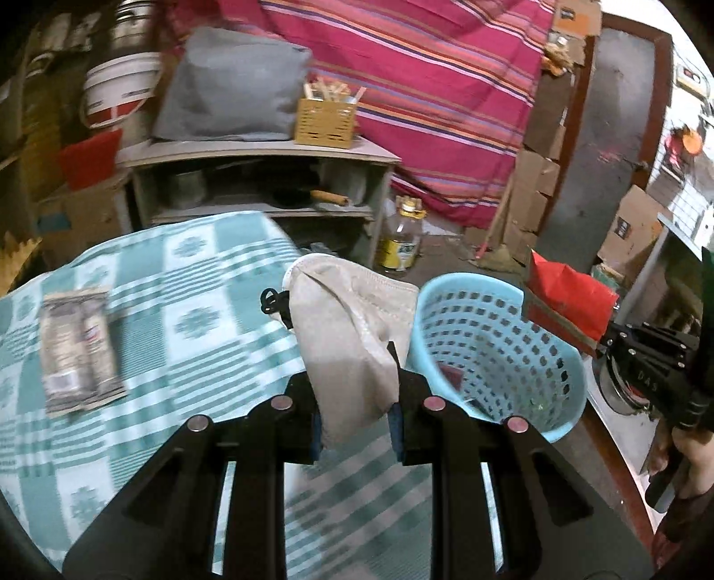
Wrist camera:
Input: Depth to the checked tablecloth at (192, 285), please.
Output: 11.3 in
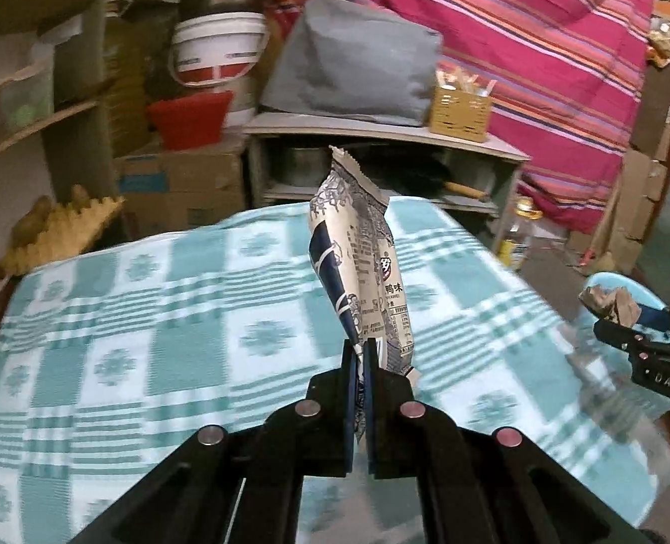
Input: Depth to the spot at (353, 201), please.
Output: 5.3 in
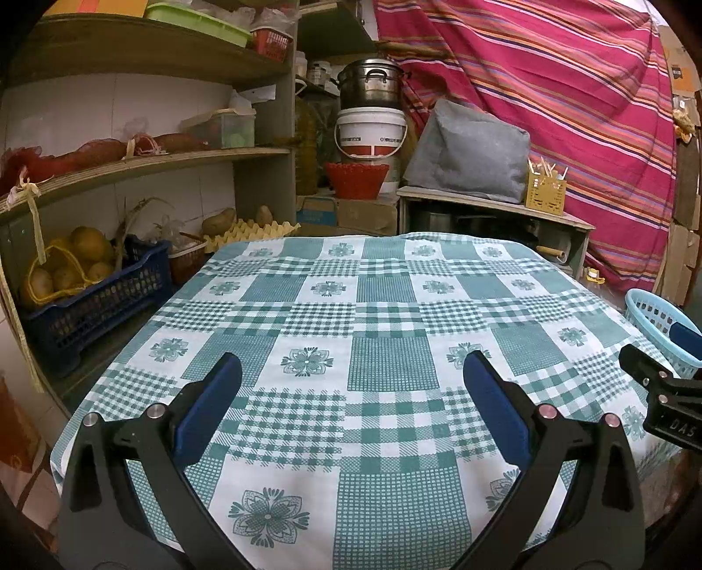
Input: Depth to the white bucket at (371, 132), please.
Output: 38.4 in
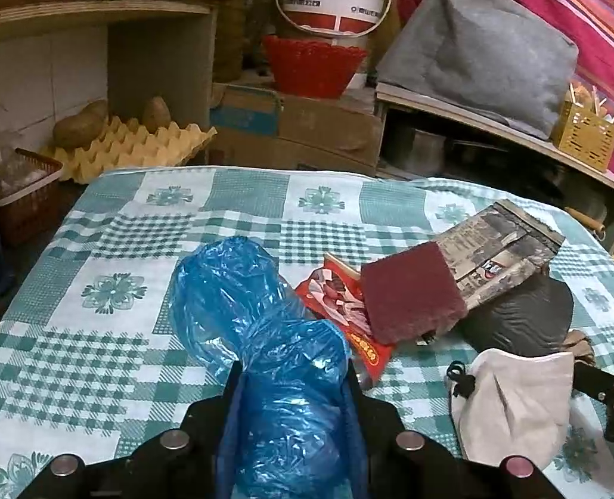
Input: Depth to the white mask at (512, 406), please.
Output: 6.8 in
